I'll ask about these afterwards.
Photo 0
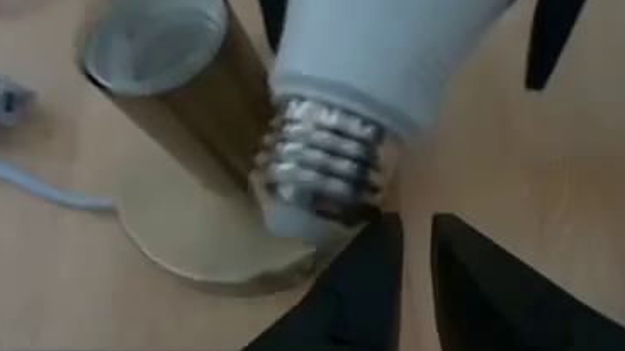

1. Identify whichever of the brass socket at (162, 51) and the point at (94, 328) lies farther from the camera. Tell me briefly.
The point at (94, 328), I'd say.
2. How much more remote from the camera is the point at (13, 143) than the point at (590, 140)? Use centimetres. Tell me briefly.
Just about 6.9cm.
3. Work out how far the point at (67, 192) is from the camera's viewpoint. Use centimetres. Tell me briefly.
The depth is 22.8cm.
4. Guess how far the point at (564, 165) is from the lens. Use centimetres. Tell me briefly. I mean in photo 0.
It's about 17.8cm away.
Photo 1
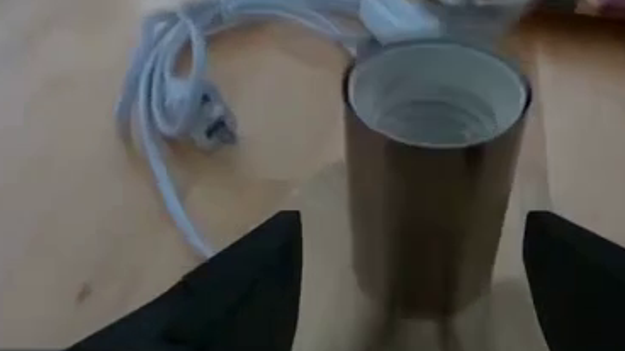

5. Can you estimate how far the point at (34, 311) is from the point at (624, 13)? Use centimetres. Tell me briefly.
Close to 27.1cm.
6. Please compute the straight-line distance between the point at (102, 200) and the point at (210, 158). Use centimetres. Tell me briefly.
They're about 4.2cm apart.
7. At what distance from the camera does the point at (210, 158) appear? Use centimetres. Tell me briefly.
About 22.6cm.
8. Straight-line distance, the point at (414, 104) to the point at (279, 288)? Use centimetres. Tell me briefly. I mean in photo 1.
They're about 5.6cm apart.
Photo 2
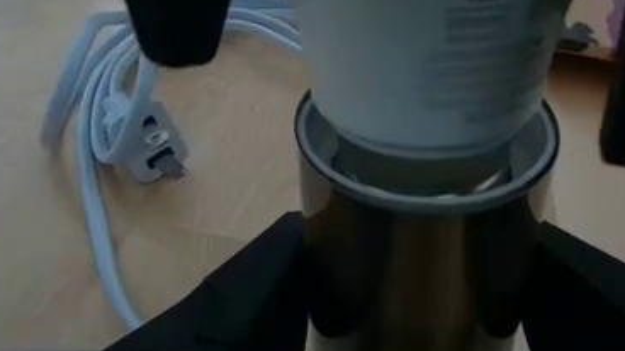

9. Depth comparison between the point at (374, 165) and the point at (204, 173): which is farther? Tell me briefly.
The point at (204, 173) is farther.
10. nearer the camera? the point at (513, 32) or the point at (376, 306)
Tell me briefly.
That would be the point at (513, 32).
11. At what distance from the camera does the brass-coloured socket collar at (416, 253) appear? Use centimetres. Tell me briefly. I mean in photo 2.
Around 7.2cm.
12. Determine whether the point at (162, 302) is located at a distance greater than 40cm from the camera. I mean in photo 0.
No
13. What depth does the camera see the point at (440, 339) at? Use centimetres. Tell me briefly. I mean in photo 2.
Its depth is about 8.4cm.
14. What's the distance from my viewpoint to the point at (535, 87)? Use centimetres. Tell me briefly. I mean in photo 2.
6.5cm or so.
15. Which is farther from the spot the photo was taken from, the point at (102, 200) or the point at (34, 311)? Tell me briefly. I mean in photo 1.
The point at (102, 200) is further away.
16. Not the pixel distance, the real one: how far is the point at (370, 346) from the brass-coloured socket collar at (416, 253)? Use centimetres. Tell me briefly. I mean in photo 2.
Estimated: 2.4cm.
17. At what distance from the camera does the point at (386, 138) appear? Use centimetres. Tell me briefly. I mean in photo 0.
About 10.3cm from the camera.
